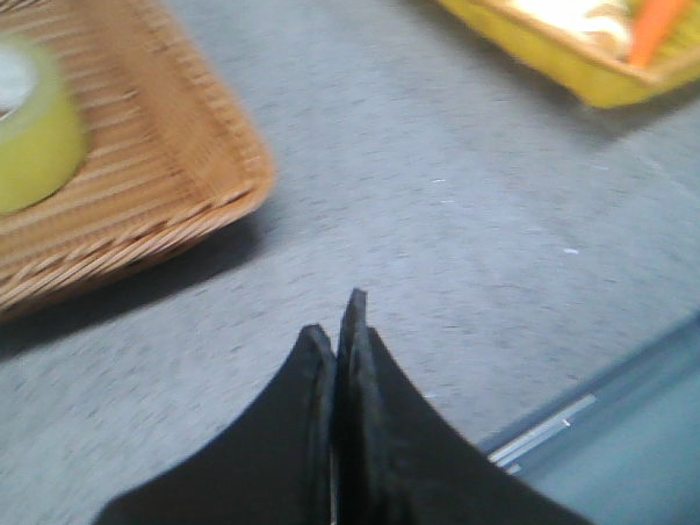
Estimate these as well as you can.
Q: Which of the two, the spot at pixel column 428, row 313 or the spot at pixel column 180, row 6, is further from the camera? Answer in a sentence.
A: Of the spot at pixel column 428, row 313 and the spot at pixel column 180, row 6, the more remote from the camera is the spot at pixel column 180, row 6.
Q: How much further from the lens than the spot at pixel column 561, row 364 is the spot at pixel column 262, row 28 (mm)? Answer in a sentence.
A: Along the optical axis, the spot at pixel column 262, row 28 lies beyond the spot at pixel column 561, row 364 by 158 millimeters.
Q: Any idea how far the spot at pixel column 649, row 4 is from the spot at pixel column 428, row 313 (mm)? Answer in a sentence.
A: The distance separating the spot at pixel column 649, row 4 and the spot at pixel column 428, row 313 is roughly 323 millimeters.
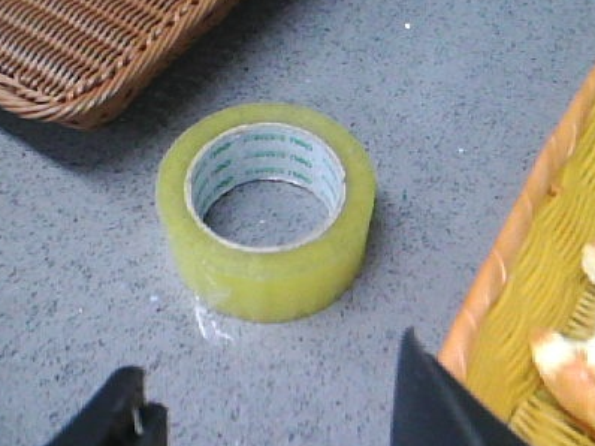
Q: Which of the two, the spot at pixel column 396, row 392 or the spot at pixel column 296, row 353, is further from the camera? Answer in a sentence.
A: Of the spot at pixel column 396, row 392 and the spot at pixel column 296, row 353, the more remote from the camera is the spot at pixel column 296, row 353.
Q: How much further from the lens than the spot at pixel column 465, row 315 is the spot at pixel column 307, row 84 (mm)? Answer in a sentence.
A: Along the optical axis, the spot at pixel column 307, row 84 lies beyond the spot at pixel column 465, row 315 by 171 millimeters.
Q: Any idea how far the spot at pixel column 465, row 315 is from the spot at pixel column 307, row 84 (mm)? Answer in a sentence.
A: The distance separating the spot at pixel column 465, row 315 and the spot at pixel column 307, row 84 is roughly 221 millimeters.
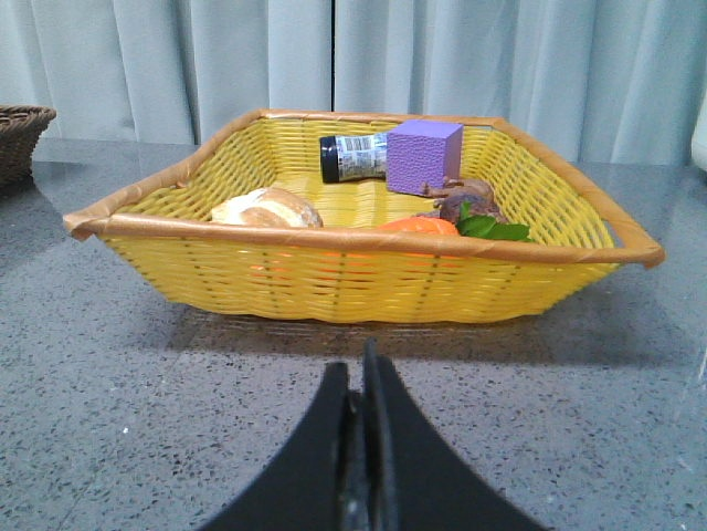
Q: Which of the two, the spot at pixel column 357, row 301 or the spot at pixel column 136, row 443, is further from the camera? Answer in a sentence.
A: Of the spot at pixel column 357, row 301 and the spot at pixel column 136, row 443, the more remote from the camera is the spot at pixel column 357, row 301.
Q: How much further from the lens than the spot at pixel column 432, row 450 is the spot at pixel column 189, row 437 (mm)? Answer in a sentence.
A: Along the optical axis, the spot at pixel column 189, row 437 lies beyond the spot at pixel column 432, row 450 by 160 millimeters.
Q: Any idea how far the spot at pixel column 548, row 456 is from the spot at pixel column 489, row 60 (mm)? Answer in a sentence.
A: The distance separating the spot at pixel column 548, row 456 and the spot at pixel column 489, row 60 is roughly 583 millimeters.
